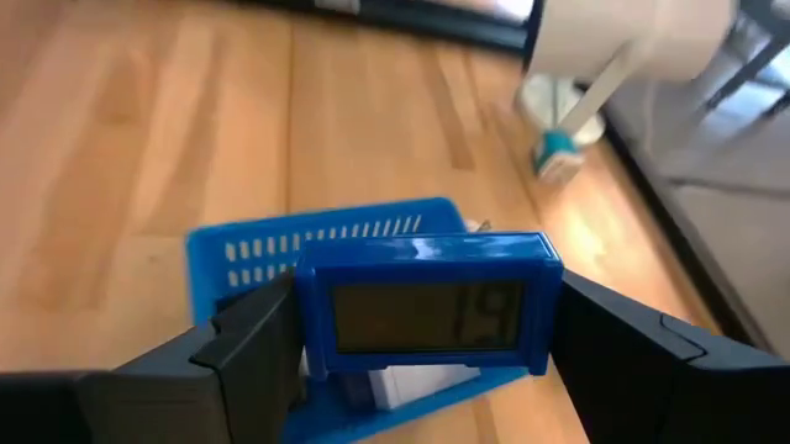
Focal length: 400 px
- What's the camera depth reading for the small blue digital clock at (415, 300)? Answer in meters. Answer in a sentence.
- In camera coordinates, the small blue digital clock at (415, 300) has a depth of 0.094 m.
- To grasp the small blue digital clock at (415, 300), what opening width is needed? Answer in meters. Answer in a sentence.
- From the image, the width of the small blue digital clock at (415, 300) is estimated at 0.032 m.
- Tell me how long the small blue digital clock at (415, 300) is, end to end. Answer in meters. Answer in a sentence.
- The real-world length of the small blue digital clock at (415, 300) comes to approximately 0.058 m.
- Quick check: how far is the small blue digital clock at (415, 300) from the blue tray at (240, 252)? Answer in meters. Answer in a sentence.
- Taking depth into account, the small blue digital clock at (415, 300) and the blue tray at (240, 252) are 0.145 m apart.
